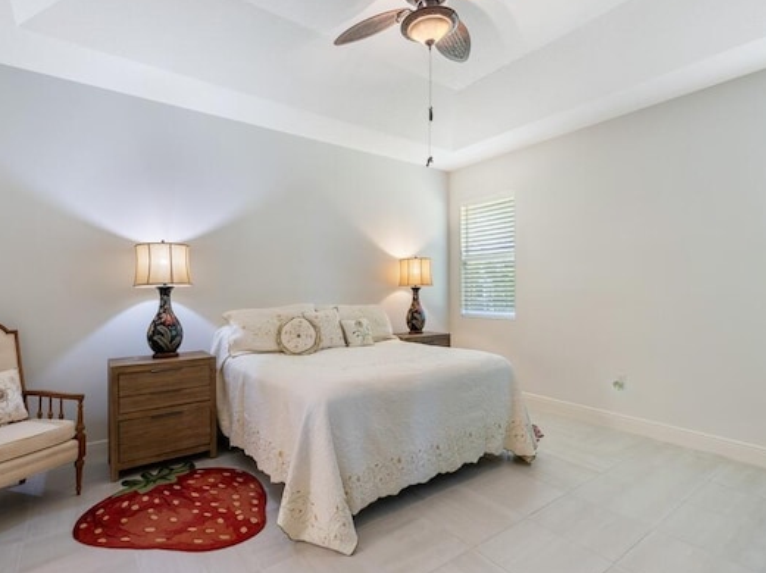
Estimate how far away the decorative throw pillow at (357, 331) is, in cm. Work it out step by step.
Endpoints: (342, 332), (371, 332)
Actual size ≈ 25.7 cm
Apparent size = 371 - 342 = 29 px
Focal length ≈ 400 px
Depth = focal length * actual size / apparent size = 400 * 25.7 / 29 = 354.5 cm
